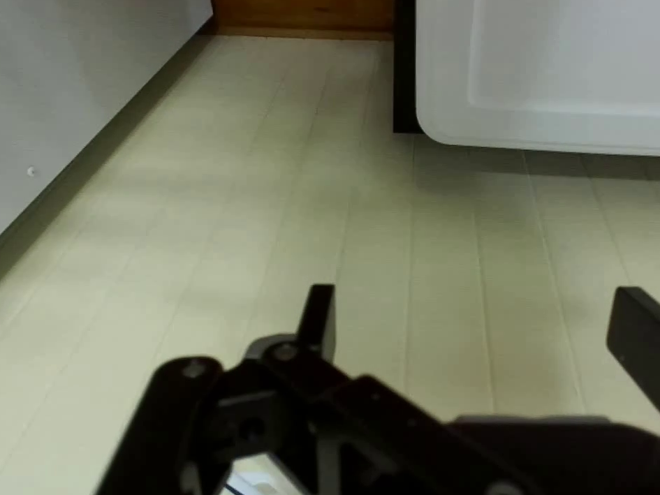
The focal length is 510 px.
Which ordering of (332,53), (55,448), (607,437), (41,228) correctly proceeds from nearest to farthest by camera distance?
(607,437)
(55,448)
(41,228)
(332,53)

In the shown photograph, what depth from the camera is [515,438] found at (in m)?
0.089

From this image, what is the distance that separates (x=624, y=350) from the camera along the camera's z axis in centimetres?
14.4

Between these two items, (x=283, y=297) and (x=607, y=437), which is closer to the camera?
(x=607, y=437)

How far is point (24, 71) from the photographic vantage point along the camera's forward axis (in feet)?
2.054

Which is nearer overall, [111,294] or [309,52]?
[111,294]

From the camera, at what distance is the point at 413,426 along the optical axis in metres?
0.085

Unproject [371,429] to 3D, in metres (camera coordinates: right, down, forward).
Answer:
(0.007, 0.030, 0.084)

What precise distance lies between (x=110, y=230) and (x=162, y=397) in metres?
0.651

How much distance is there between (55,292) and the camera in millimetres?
622

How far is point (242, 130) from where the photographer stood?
876mm

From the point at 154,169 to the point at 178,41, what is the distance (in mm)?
339

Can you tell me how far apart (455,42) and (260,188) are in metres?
0.351

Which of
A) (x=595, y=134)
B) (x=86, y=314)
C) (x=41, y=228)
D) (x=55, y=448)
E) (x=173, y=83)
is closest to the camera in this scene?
(x=55, y=448)

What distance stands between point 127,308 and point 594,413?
0.501 meters

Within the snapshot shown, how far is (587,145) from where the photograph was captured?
0.555 m

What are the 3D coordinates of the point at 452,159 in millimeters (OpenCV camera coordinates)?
(189, -135, 775)

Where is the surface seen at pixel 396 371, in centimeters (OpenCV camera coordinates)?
(6.6, 12.2, 50.2)

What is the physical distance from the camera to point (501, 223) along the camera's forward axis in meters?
0.655

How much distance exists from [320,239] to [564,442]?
572mm

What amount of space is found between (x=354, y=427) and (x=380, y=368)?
433 mm

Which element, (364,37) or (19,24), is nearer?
(19,24)

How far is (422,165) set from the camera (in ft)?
2.517
